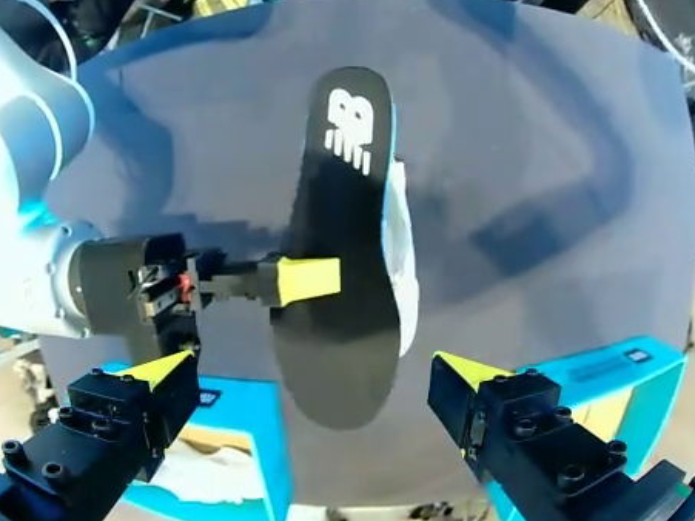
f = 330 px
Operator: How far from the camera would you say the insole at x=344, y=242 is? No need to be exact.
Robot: roughly 20 cm
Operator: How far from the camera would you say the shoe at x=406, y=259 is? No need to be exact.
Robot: roughly 37 cm
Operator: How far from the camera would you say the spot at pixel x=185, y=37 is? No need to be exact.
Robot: roughly 42 cm
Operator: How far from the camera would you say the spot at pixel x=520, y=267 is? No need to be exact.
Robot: roughly 46 cm
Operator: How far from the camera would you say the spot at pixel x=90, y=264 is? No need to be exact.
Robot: roughly 17 cm
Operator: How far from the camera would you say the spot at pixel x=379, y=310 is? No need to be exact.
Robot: roughly 21 cm
